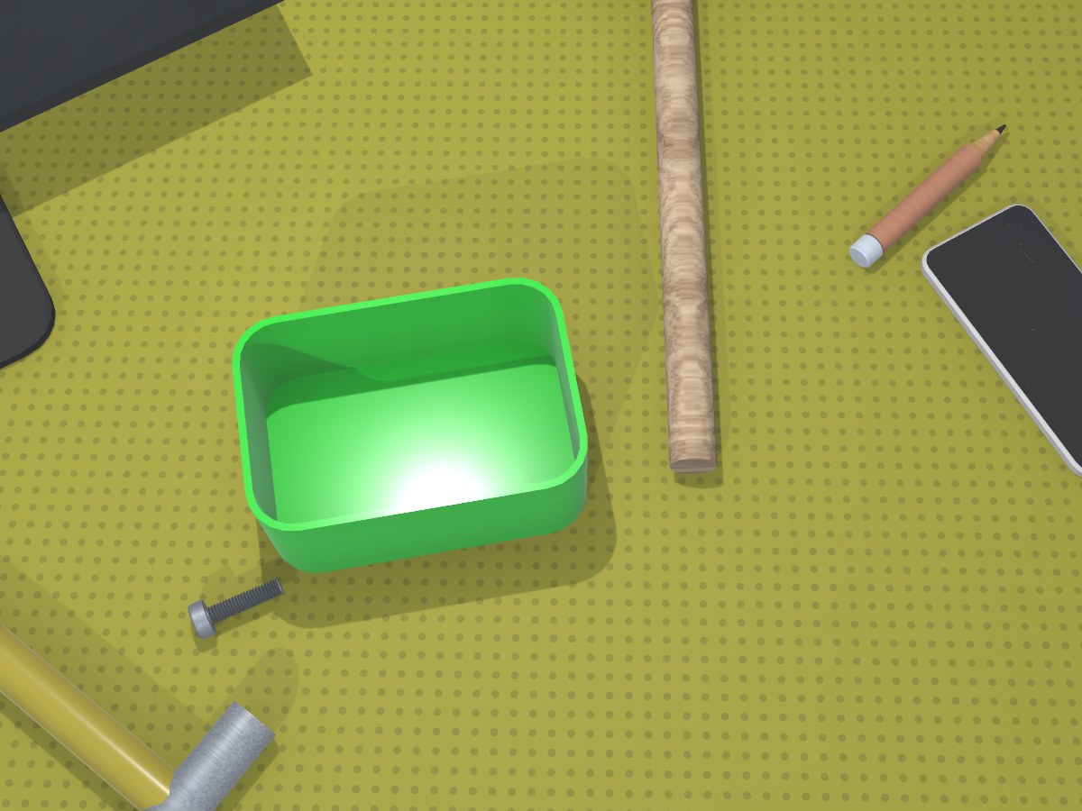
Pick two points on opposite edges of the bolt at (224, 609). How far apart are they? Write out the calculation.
True size ≈ 4.7 cm
Opposite edges: (193, 623), (280, 586)
Apparent size = √((280 - 193)² + (623 - 586)²) = 95 px
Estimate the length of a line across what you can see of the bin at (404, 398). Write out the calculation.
True size ≈ 13.3 cm
Opposite edges: (388, 298), (431, 553)
Apparent size = √((431 - 388)² + (553 - 298)²) = 259 px
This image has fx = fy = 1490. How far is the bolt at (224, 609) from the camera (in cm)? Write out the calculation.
Depth = focal length × true size / apparent size = 1490 × 4.7 / 95 = 73.7 cm
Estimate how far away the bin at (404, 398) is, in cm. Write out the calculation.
Depth = focal length × true size / apparent size = 1490 × 13.3 / 259 = 76.5 cm
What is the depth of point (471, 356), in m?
0.819
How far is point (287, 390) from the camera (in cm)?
81.4
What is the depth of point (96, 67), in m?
0.783
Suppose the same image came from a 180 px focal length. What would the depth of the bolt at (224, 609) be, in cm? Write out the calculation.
Depth = focal length × true size / apparent size = 180 × 4.7 / 95 = 8.9 cm
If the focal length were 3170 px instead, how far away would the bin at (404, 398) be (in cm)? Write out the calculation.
Depth = focal length × true size / apparent size = 3170 × 13.3 / 259 = 162.8 cm
